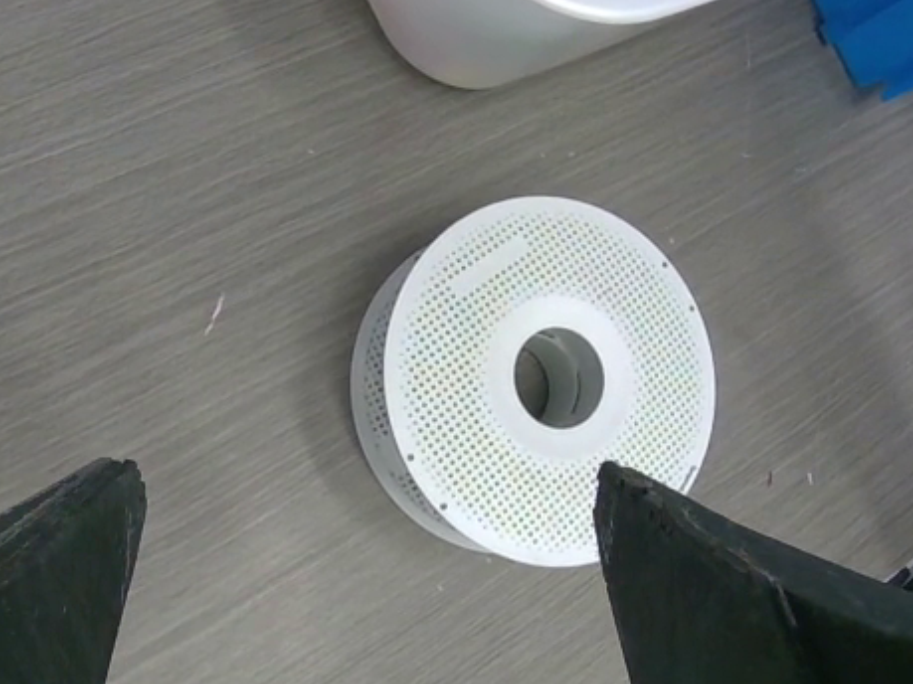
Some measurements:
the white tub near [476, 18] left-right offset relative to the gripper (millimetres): right: 52
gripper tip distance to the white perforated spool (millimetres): 259
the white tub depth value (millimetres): 389
